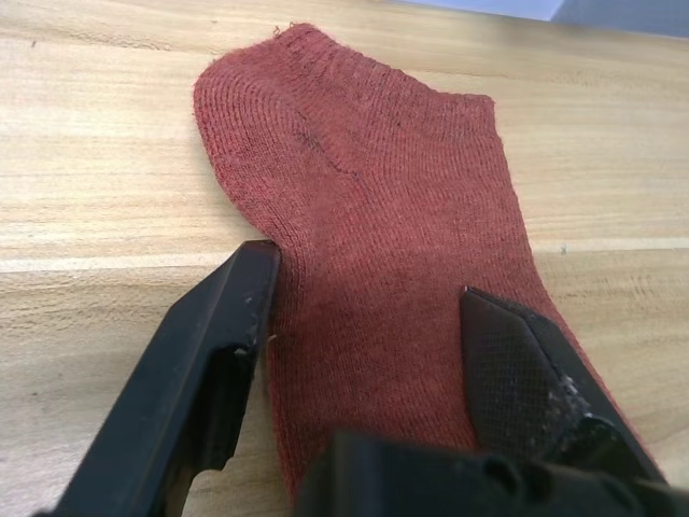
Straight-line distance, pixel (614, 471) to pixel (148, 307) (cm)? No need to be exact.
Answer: Somewhere around 9cm.
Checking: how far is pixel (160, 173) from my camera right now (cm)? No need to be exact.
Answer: About 10cm.
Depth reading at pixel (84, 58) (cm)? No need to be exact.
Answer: It's roughly 11cm from the lens.
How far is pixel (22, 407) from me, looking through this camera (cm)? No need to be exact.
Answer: It's about 8cm away.
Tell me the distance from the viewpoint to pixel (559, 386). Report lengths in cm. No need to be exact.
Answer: About 7cm.
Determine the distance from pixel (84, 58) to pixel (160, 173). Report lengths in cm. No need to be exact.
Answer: 4cm or so.
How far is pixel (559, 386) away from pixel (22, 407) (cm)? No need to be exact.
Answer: It comes to 10cm.
